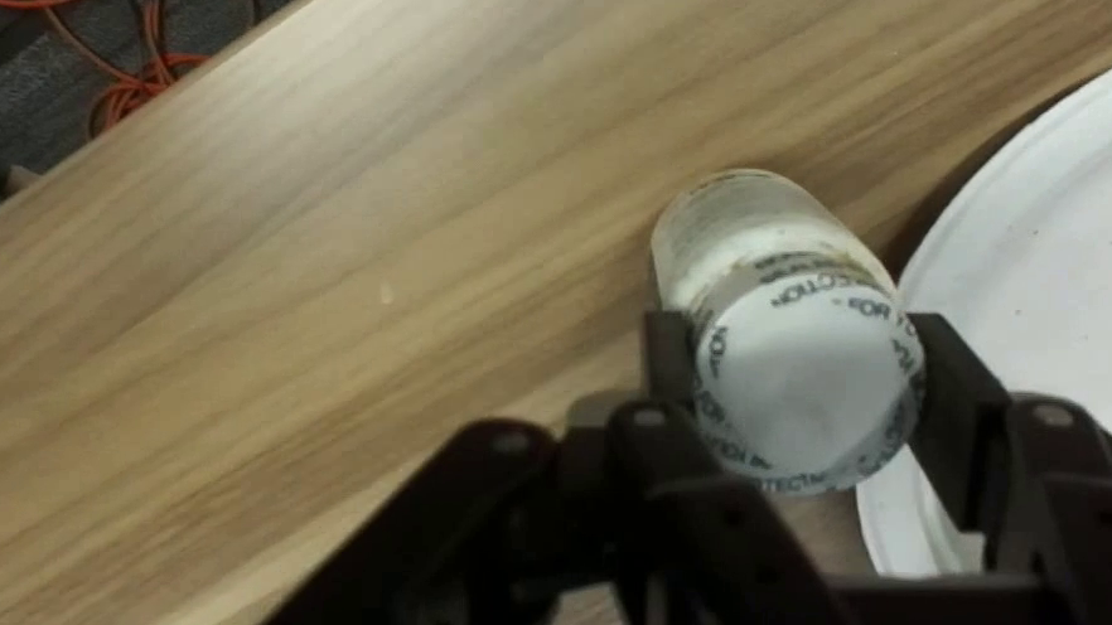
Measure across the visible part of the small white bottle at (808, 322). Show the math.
Actual span ≈ 3.4 cm
Opposite edges: (697, 356), (897, 295)
Span in the image = √((897 − 697)² + (356 − 295)²) = 209 px
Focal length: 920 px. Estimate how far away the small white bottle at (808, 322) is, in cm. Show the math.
Distance from the camera = focal length × actual span / span in the image = 920 × 3.4 / 209 = 15.0 cm
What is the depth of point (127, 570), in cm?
26.9
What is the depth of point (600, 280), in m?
0.249
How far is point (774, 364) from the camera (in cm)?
15.1
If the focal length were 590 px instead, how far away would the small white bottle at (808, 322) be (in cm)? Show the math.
Distance from the camera = focal length × actual span / span in the image = 590 × 3.4 / 209 = 9.6 cm
